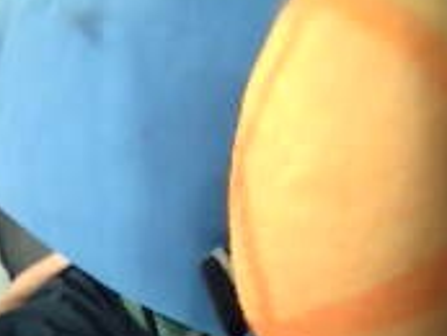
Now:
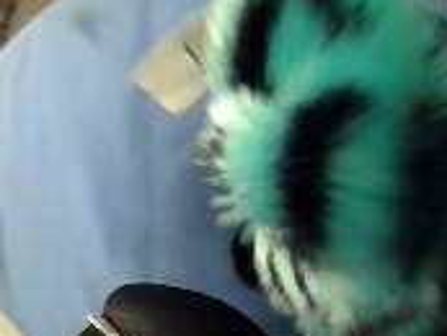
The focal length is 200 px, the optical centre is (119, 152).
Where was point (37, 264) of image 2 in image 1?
[24, 24]
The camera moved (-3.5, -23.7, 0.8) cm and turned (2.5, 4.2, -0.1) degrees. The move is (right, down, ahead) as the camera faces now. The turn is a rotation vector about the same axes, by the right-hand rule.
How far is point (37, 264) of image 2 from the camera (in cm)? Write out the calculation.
In image 1: (24, 24)
Lens distortion: too large to triangulate
Depth ≈ 16.7 cm
